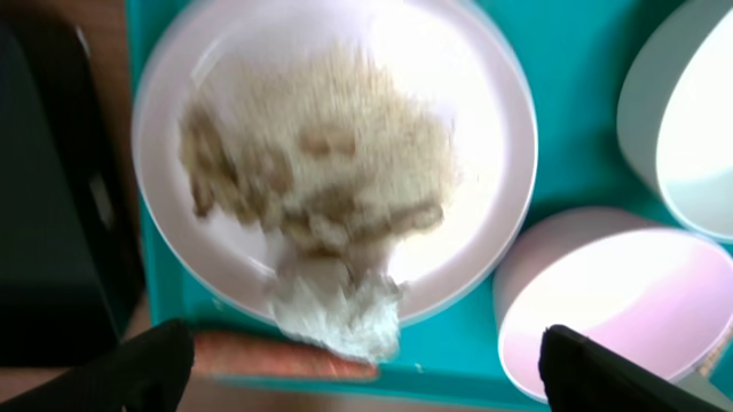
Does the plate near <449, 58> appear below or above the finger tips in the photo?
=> above
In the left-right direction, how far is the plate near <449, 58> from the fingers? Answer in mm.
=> right by 37
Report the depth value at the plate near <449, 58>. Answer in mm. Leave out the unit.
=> 166
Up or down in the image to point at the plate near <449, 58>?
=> up
